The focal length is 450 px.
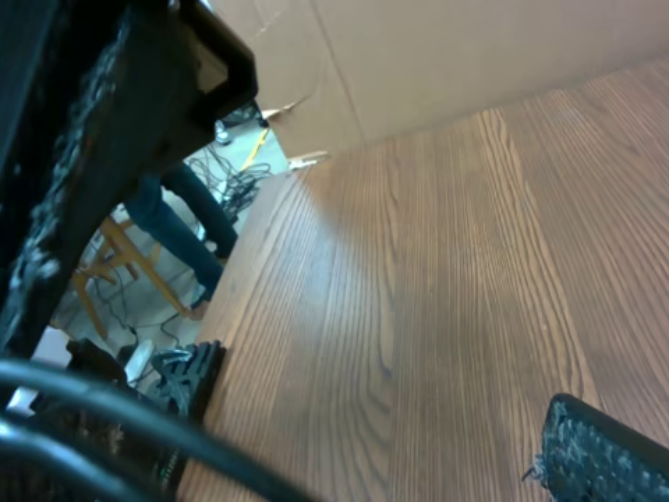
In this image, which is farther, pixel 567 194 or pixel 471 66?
pixel 471 66

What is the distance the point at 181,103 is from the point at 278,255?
1.784 feet

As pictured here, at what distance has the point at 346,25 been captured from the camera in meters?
0.67

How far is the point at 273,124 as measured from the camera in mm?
772

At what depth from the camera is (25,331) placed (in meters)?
0.07

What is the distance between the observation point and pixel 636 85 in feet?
1.98

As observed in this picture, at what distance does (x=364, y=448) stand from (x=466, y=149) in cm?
44.6

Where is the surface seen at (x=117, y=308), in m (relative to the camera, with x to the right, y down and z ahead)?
(-1.118, 0.299, 2.330)

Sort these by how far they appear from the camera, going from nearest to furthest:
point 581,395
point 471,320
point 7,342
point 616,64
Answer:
point 7,342, point 581,395, point 471,320, point 616,64

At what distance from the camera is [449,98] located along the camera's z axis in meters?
0.71

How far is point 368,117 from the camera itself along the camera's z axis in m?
0.75

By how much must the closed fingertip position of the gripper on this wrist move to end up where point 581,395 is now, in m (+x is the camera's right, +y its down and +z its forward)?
(0.185, 0.074, 0.241)

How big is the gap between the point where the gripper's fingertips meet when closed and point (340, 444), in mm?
318

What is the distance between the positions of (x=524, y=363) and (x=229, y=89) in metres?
0.34

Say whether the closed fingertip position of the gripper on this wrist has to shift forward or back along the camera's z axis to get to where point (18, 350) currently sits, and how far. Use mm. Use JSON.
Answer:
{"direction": "back", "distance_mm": 31}

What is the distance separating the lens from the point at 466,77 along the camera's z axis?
27.24 inches

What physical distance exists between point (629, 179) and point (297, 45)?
1.603 ft

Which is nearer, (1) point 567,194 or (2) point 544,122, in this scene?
(1) point 567,194

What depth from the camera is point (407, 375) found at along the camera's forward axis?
408mm

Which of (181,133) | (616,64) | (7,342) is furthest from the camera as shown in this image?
(616,64)

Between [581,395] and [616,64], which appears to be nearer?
[581,395]

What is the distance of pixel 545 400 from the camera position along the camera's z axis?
344 millimetres

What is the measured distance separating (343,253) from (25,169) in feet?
1.70

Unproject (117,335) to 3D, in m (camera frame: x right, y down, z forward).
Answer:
(-1.035, 0.403, 2.157)

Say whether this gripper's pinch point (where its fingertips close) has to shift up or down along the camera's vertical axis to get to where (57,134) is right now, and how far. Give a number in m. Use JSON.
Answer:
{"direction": "up", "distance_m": 0.053}

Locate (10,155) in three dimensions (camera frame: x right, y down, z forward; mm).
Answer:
(-47, -14, 65)

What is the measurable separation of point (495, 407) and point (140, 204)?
1.77 metres
